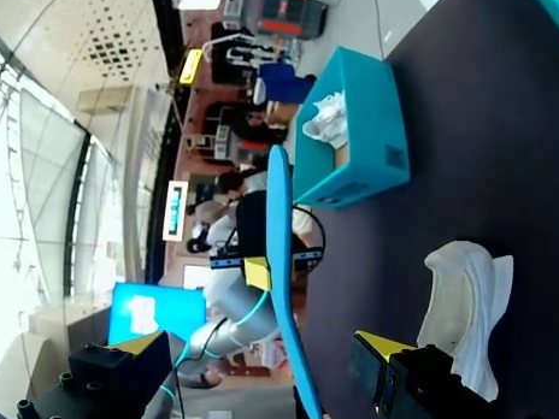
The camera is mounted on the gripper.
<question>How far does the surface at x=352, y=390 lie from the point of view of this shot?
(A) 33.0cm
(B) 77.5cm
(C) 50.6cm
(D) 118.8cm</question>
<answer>(C)</answer>
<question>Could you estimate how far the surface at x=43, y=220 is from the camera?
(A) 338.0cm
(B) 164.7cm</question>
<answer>(A)</answer>
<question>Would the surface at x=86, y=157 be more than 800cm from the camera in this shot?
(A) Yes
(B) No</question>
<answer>(B)</answer>
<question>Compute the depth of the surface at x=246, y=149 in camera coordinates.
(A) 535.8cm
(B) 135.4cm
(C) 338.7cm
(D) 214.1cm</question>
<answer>(A)</answer>
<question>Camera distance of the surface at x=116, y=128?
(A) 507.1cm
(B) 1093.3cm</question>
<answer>(A)</answer>
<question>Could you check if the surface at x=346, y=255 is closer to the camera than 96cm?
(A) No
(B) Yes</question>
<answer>(B)</answer>
